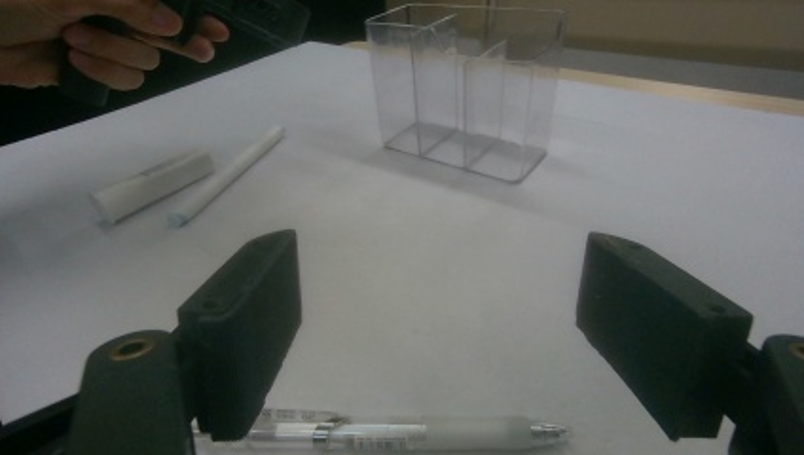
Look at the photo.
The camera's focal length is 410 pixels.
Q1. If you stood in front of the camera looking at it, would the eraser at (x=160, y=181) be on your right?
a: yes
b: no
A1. a

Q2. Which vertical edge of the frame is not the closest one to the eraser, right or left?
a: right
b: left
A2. a

